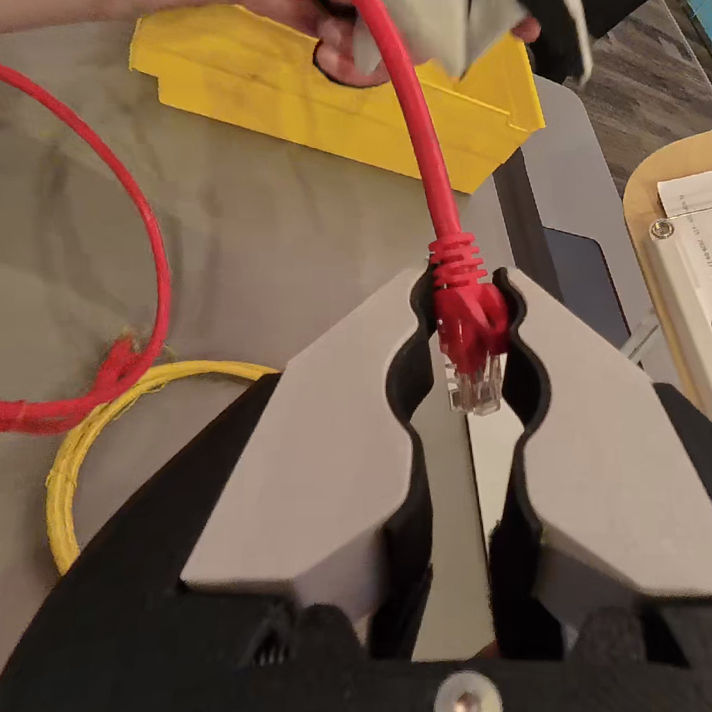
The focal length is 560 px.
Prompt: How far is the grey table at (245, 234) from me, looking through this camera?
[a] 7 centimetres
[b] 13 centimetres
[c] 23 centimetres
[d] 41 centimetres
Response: [d] 41 centimetres

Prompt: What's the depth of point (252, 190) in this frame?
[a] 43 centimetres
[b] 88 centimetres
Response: [a] 43 centimetres

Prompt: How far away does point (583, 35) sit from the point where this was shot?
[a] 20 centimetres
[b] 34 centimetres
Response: [a] 20 centimetres

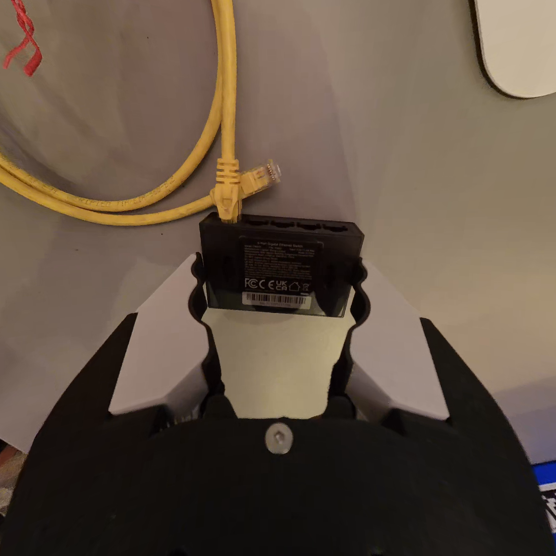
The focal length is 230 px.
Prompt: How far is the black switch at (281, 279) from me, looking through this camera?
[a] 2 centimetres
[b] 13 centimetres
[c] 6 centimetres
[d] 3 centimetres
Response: [b] 13 centimetres

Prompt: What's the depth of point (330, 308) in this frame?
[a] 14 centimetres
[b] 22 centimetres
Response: [a] 14 centimetres

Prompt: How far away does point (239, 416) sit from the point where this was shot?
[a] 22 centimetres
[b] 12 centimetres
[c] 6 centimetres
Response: [a] 22 centimetres

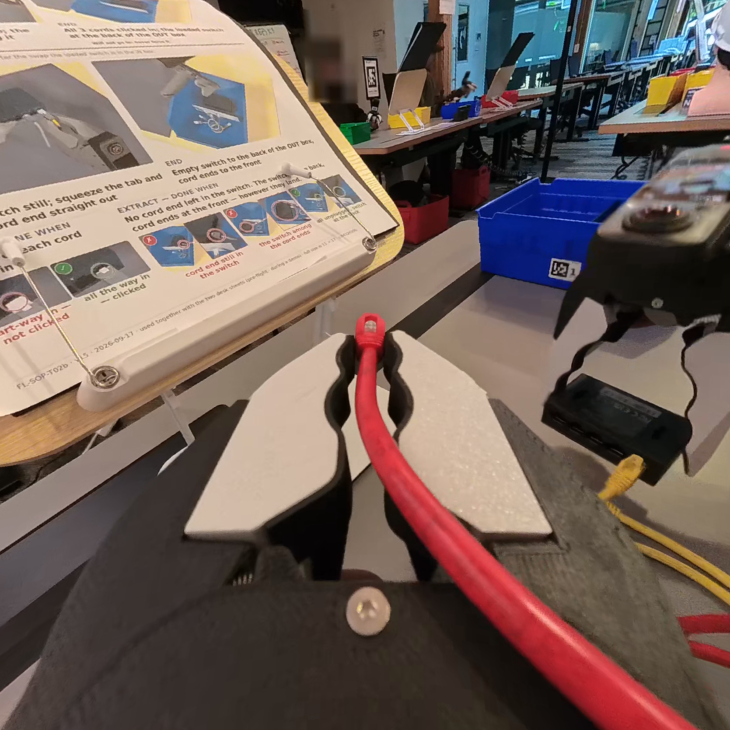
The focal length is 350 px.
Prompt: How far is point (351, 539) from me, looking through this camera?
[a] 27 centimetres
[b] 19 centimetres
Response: [a] 27 centimetres

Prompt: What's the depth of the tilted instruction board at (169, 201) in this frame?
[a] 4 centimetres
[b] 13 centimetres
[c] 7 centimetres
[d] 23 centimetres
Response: [d] 23 centimetres

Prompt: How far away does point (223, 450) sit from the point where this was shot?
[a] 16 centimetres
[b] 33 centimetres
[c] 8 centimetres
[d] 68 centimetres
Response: [c] 8 centimetres

